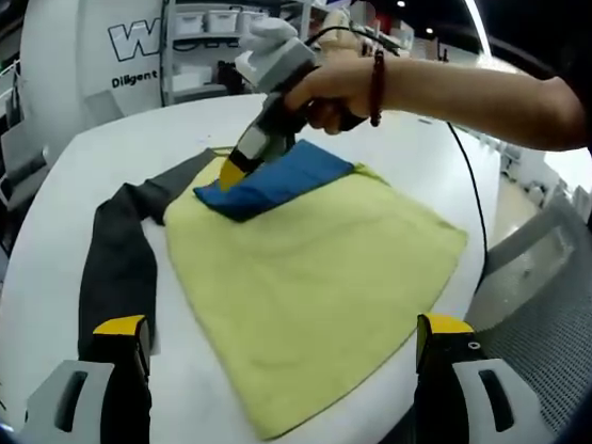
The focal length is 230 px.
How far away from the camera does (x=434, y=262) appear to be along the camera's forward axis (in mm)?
242

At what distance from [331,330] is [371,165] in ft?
1.182

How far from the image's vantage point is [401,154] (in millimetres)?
538

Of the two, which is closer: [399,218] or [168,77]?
[399,218]

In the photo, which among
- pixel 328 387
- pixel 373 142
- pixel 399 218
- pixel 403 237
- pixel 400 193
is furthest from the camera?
pixel 373 142

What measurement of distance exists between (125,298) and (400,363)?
0.252m

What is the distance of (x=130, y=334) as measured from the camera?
0.072m

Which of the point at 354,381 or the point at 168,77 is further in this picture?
the point at 168,77

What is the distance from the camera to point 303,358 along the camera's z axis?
5.93 inches

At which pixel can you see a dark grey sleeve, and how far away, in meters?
(121, 251), 0.195 meters

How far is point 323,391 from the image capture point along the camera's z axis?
0.131 m

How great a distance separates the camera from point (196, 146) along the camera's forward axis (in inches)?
17.16

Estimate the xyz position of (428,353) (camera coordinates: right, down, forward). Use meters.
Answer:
(0.057, 0.056, 0.072)

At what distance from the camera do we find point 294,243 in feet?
0.800

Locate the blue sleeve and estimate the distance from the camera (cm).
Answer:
[281, 179], 34.0 cm

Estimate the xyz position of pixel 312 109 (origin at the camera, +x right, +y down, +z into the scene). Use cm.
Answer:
(1.7, -11.5, 21.2)

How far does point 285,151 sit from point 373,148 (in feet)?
1.238

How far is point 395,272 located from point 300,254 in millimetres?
106

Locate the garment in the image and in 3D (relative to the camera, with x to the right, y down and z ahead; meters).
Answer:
[313, 272], at (0.017, 0.049, 0.217)

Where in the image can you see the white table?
(67,192)

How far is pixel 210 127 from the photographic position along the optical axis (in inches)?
21.63
